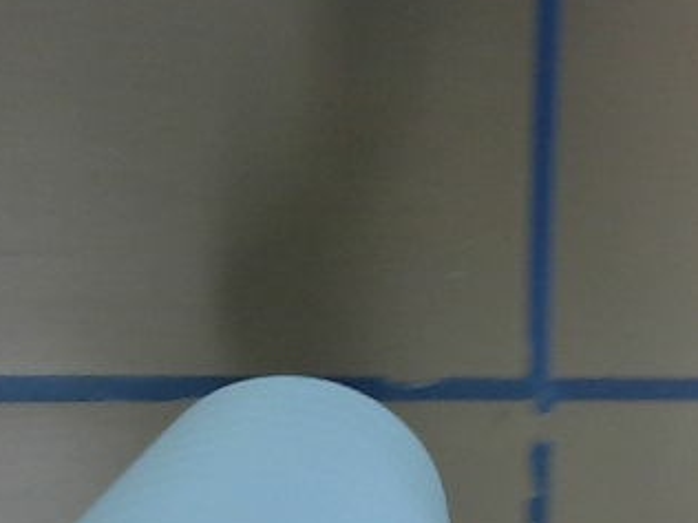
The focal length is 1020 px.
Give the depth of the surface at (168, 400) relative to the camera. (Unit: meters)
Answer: 0.381 m
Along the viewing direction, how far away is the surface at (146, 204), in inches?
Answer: 14.7 in
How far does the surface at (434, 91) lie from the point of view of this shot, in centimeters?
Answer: 39.2 cm
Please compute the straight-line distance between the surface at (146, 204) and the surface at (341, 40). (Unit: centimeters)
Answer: 9.3 cm
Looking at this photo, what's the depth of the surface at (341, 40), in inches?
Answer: 15.1 in
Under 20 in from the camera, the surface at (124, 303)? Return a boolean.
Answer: true
